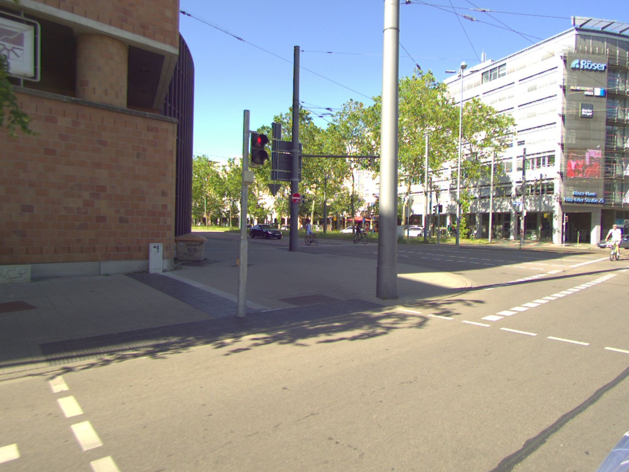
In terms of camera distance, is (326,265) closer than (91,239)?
No

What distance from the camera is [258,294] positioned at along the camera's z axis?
9.02m

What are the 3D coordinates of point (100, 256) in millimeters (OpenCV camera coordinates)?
(-5829, 535, 11120)

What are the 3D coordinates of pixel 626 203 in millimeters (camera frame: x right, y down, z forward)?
(38558, -3902, 51166)

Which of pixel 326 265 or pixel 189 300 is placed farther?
pixel 326 265

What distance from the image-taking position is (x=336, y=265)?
15.4 m

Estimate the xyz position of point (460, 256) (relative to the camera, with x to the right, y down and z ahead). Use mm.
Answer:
(7709, 1044, 21719)

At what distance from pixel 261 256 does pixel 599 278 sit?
1250 centimetres

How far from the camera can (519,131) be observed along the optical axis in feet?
148

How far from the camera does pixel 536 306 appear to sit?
8386mm

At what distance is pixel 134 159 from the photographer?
11.6 meters

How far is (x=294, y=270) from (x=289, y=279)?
2.00m

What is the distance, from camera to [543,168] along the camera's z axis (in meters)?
51.1

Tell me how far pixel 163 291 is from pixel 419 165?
1667 inches

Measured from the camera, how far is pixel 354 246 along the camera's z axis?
95.9ft

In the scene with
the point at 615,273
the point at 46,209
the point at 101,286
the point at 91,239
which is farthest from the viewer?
the point at 615,273

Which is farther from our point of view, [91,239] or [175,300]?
[91,239]

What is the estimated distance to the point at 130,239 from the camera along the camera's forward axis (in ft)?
38.1

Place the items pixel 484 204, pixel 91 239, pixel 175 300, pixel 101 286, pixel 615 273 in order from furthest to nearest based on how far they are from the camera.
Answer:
pixel 484 204, pixel 615 273, pixel 91 239, pixel 101 286, pixel 175 300

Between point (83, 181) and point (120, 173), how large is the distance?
0.96m

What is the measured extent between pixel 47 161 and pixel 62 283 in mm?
3075

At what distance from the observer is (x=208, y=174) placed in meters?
72.4

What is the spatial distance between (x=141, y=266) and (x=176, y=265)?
1.64 m
